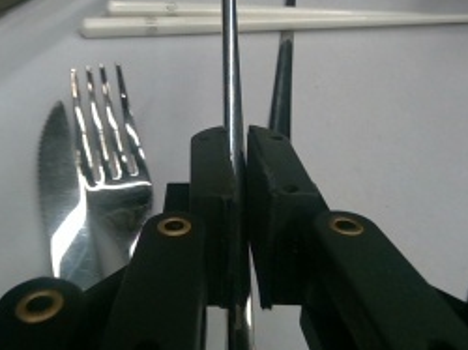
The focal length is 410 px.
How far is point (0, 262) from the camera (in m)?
0.130
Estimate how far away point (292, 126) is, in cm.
18.3
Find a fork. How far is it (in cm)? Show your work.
Location: (111, 158)
Edges: (81, 174), (144, 163)
Span in pixels = √((144 - 81)² + (174 - 163)²) = 64 px
Real span ≈ 2.3 cm
Distance = focal length × real span / span in pixels = 410 × 2.3 / 64 = 14.7 cm
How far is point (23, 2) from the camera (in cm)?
19.6
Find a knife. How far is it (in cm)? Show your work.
Location: (62, 184)
Edges: (39, 201), (85, 193)
Span in pixels = √((85 - 39)² + (201 - 193)²) = 47 px
Real span ≈ 1.5 cm
Distance = focal length × real span / span in pixels = 410 × 1.5 / 47 = 13.1 cm
